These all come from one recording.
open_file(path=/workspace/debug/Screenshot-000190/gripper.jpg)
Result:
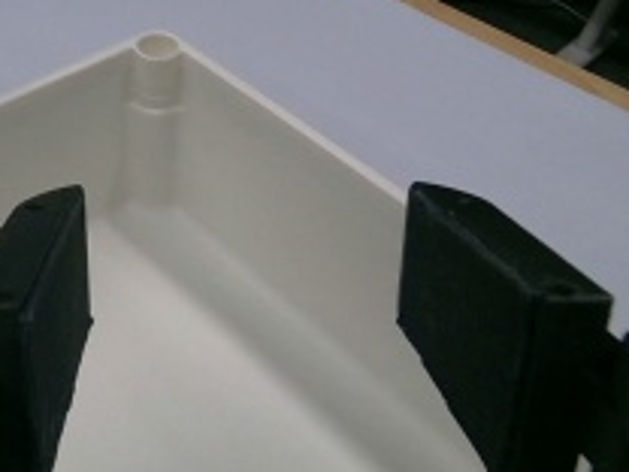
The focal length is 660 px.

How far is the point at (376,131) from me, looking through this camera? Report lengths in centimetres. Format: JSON {"result_cm": 36.5}
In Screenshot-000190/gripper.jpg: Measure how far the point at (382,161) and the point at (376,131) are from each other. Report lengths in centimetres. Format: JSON {"result_cm": 2.3}
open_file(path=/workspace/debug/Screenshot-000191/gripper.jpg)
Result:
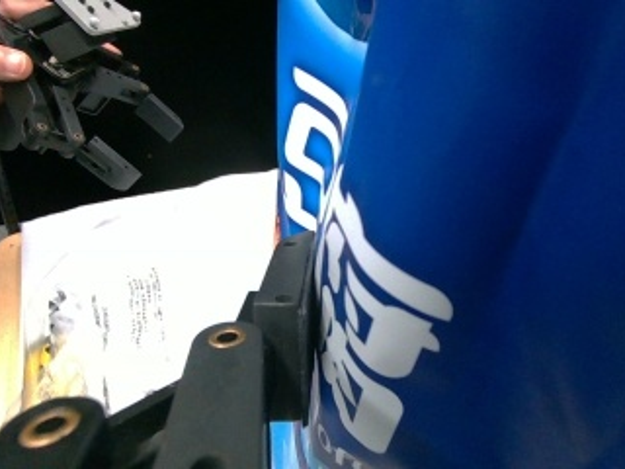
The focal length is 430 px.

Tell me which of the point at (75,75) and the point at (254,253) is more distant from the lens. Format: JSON {"result": "point at (254,253)"}
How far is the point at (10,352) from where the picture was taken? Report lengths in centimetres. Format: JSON {"result_cm": 36.7}
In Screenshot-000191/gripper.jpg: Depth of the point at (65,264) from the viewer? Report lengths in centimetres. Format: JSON {"result_cm": 37.4}
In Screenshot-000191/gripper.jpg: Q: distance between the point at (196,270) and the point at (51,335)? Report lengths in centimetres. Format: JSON {"result_cm": 12.0}
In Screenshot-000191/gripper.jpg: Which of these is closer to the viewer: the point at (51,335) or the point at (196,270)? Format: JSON {"result": "point at (51,335)"}
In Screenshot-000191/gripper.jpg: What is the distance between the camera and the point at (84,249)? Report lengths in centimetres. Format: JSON {"result_cm": 39.9}
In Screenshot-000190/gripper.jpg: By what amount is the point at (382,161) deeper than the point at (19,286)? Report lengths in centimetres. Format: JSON {"result_cm": 28.4}
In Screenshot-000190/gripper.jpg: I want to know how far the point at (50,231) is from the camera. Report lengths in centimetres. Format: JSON {"result_cm": 7.9}
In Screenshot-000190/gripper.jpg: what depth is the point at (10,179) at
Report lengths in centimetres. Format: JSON {"result_cm": 22.4}
